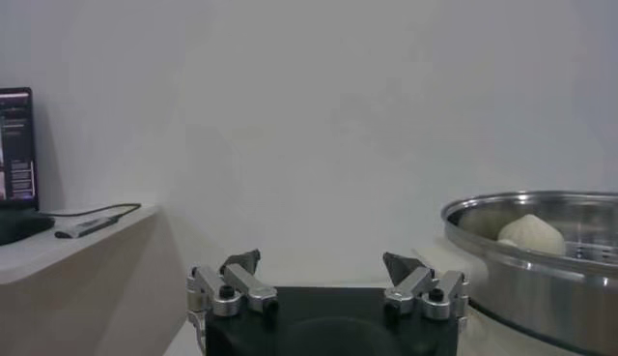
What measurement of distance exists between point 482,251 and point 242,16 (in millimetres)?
596

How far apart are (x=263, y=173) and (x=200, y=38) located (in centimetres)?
30.1

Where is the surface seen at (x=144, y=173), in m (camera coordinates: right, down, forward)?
(-0.353, -0.012, 0.672)

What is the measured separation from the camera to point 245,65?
2.113 feet

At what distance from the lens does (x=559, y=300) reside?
24.3cm

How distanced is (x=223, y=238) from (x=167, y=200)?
0.472 feet

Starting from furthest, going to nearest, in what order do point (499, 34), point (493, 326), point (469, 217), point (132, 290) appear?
point (132, 290), point (499, 34), point (469, 217), point (493, 326)

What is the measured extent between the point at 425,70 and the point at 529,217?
35.5cm

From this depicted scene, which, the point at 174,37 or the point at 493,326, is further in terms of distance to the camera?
the point at 174,37

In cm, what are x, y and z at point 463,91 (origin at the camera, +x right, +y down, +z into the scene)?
(31.4, -18.0, 64.5)

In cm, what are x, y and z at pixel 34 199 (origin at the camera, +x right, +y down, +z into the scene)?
(-56.7, 4.1, 64.5)

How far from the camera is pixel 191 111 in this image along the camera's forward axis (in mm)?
656

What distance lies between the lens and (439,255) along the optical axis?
0.326 meters

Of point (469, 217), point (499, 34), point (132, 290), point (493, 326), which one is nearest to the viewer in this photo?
point (493, 326)

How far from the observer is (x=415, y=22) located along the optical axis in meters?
0.630

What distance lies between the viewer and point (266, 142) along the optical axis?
662mm

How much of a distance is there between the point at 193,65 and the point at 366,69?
13.88 inches

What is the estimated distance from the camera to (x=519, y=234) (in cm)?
41.2

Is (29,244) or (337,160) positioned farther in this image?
(337,160)

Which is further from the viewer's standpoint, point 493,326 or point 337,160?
point 337,160

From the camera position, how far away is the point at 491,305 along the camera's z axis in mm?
288

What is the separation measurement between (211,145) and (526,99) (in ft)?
2.152

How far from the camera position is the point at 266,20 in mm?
633
